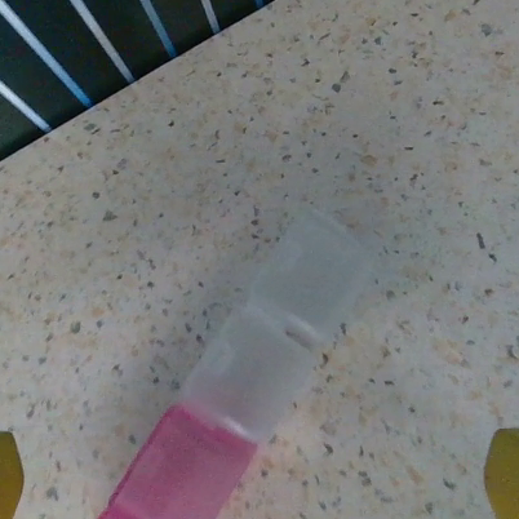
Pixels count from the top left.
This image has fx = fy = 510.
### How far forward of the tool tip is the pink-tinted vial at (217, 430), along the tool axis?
0.8 inches

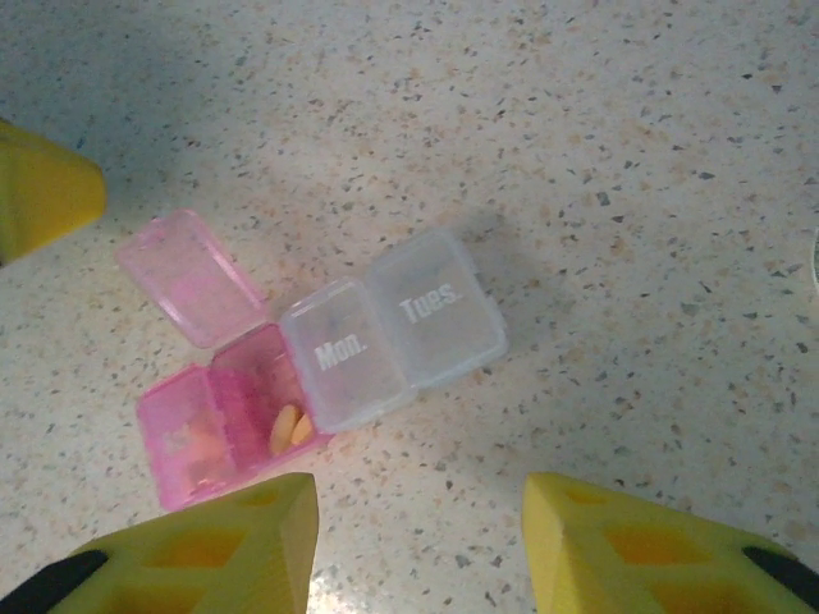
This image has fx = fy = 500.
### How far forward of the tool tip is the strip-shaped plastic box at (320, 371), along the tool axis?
2.0 inches

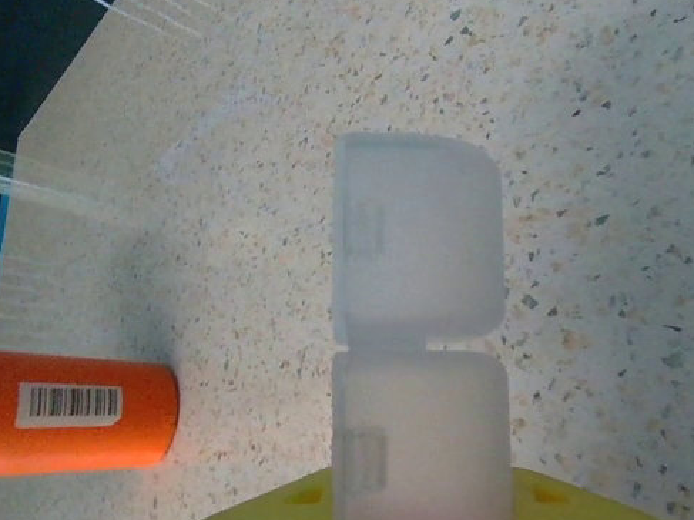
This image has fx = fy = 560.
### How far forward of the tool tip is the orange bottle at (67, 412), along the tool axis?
4.6 inches

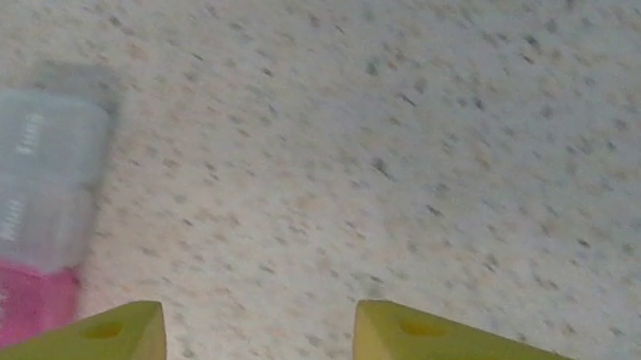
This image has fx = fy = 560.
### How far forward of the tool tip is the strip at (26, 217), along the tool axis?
3.3 inches

